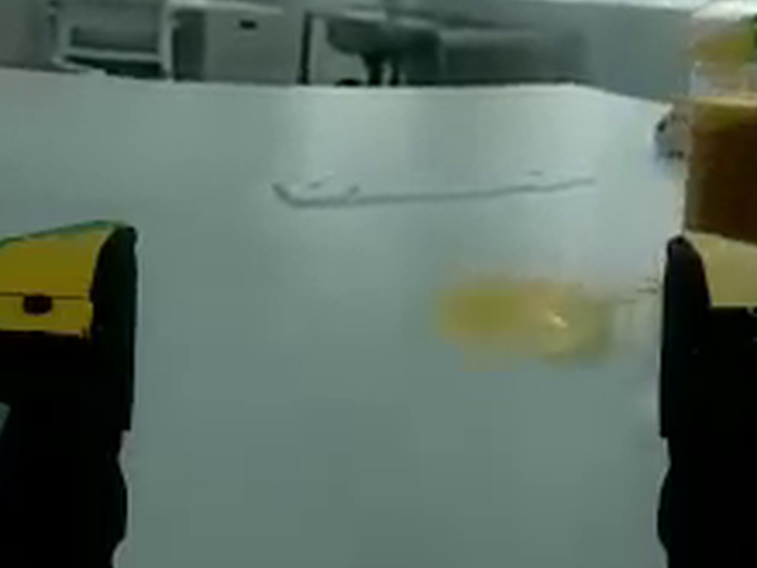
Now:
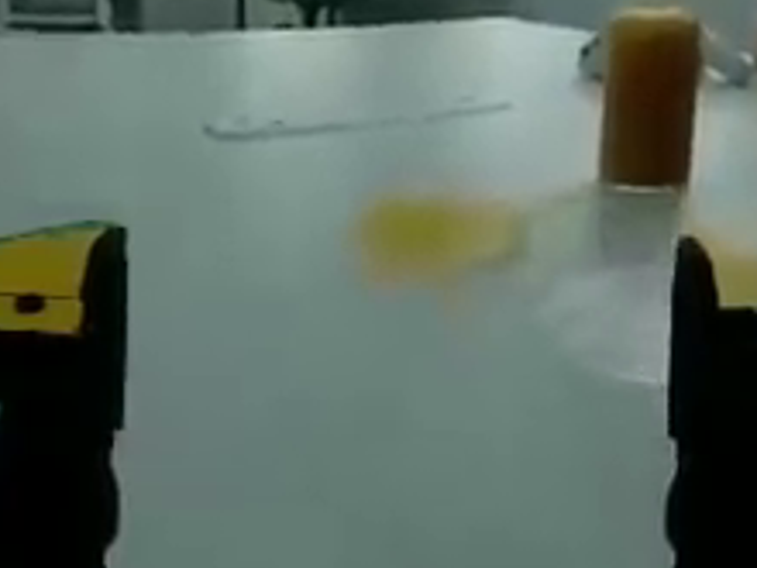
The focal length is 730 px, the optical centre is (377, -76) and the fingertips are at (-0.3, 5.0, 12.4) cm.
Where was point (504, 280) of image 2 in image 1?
[580, 363]
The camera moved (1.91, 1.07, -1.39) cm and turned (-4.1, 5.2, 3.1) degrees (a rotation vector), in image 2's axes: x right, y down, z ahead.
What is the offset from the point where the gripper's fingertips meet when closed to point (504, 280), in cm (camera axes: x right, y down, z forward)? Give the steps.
In image 1: (580, 363)
Lens distortion: too large to triangulate
Estimated depth: about 32.6 cm
Right of the camera: about 6.2 cm
Down from the camera: about 17.6 cm
From the fingertips = (right, down, depth) - fingertips = (6.2, 17.6, 32.6) - (-0.3, 5.0, 12.4) = (6.5, 12.6, 20.2) cm
Between the fingers? no
